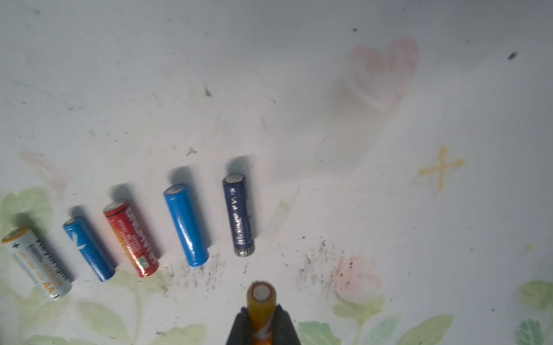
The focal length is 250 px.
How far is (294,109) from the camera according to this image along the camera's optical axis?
0.136 m

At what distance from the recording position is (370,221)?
0.167 meters

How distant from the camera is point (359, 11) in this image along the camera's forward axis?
0.123 m

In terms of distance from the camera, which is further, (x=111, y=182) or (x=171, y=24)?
(x=111, y=182)

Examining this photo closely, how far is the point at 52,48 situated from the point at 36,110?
0.109ft

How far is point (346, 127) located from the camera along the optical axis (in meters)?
0.142

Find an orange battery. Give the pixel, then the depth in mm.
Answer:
[261, 296], 85 mm

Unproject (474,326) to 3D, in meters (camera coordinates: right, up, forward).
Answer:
(0.155, -0.114, 0.212)

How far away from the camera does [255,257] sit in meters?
0.170

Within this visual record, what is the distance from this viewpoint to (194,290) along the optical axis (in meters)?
0.177

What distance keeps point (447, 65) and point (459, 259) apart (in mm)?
123

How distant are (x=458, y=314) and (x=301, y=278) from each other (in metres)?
0.128

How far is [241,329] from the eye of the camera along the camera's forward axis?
0.079 meters

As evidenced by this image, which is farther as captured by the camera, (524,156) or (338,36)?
(524,156)

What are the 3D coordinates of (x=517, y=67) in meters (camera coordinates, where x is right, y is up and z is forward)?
(0.120, 0.049, 0.139)

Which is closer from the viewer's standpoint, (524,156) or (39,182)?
(39,182)

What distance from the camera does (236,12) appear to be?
11.7 centimetres

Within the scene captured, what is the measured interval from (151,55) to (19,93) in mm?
73
